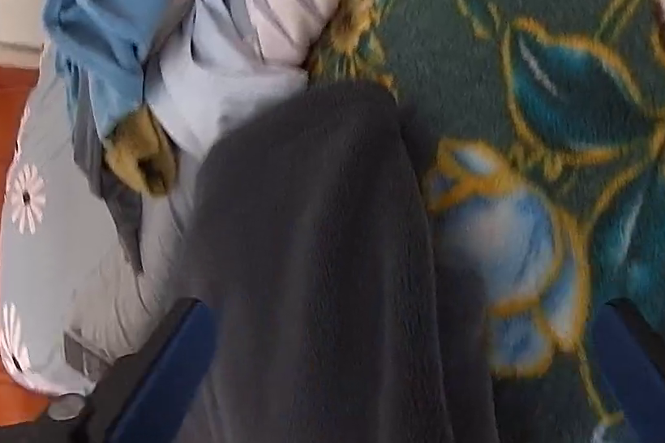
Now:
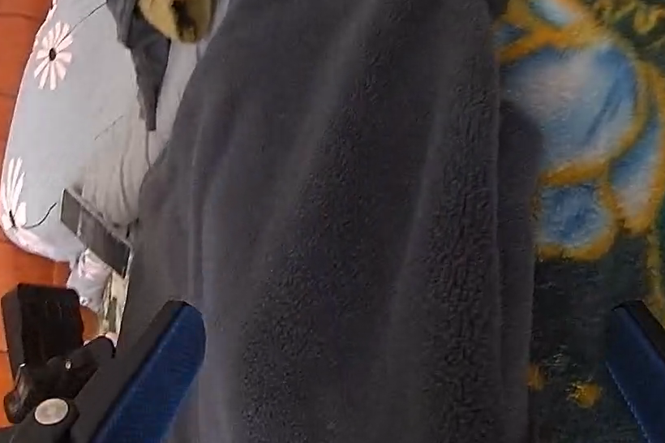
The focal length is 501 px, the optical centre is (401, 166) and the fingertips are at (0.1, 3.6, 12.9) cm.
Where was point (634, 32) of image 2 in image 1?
[545, 180]
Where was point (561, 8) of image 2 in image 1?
[481, 159]
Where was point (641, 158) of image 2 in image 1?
[563, 291]
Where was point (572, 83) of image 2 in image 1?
[500, 228]
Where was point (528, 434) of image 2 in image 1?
out of view
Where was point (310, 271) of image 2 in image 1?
[310, 418]
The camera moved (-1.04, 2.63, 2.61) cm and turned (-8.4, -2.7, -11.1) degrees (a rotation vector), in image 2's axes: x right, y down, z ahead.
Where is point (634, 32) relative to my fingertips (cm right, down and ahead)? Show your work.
Match in image 1: (545, 180)
Lens distortion: too large to triangulate
Estimated depth ≈ 11.6 cm
Right of the camera ≈ 6.0 cm
Down from the camera ≈ -3.4 cm
Offset = (right, down, depth) − fingertips = (6.0, -3.4, 11.6) − (0.1, 3.6, 12.9) = (5.9, -7.0, -1.3) cm
Between the fingers? no
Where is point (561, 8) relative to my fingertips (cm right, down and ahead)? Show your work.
Match in image 1: (481, 159)
Lens distortion: too large to triangulate
Estimated depth ≈ 13.8 cm
Right of the camera ≈ 4.7 cm
Down from the camera ≈ -4.7 cm
Offset = (right, down, depth) − fingertips = (4.7, -4.7, 13.8) − (0.1, 3.6, 12.9) = (4.6, -8.3, 0.9) cm
Between the fingers? no
